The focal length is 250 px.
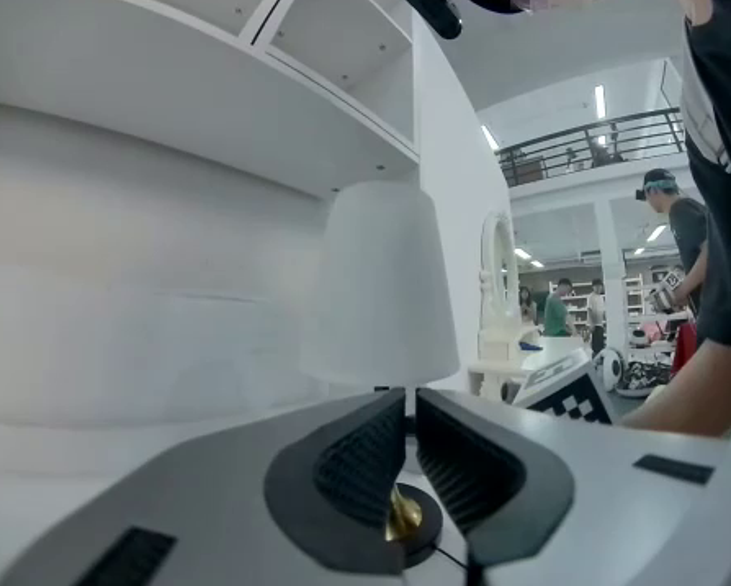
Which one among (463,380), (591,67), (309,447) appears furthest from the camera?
(591,67)

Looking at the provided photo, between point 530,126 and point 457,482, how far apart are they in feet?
19.320

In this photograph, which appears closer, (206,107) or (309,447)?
(309,447)

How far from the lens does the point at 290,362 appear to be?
0.481 metres

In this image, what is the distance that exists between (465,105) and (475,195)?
26.51 inches

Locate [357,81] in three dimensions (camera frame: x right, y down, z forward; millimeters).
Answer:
(-42, -523, 483)

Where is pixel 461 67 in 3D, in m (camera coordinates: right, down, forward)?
(1.701, -4.371, 3.319)

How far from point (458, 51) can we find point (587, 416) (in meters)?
5.659

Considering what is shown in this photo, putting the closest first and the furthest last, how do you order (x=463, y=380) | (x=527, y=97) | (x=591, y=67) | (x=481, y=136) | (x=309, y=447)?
1. (x=309, y=447)
2. (x=463, y=380)
3. (x=481, y=136)
4. (x=591, y=67)
5. (x=527, y=97)

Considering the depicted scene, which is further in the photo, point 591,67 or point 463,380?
point 591,67

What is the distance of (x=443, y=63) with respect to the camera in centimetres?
102.7

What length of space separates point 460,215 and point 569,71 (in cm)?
472.6

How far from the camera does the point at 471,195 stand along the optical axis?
43.67 inches

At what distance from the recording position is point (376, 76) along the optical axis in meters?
0.447

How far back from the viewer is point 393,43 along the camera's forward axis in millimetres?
365

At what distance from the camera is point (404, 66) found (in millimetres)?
387

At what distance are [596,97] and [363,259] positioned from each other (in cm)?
586.2

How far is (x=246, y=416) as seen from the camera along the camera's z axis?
41.3 cm

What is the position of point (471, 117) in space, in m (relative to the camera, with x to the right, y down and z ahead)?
(0.675, -1.178, 1.273)

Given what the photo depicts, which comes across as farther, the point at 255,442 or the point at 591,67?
the point at 591,67

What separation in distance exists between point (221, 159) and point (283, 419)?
450mm

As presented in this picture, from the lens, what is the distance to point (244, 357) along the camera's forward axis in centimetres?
42.3

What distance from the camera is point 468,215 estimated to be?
41.57 inches
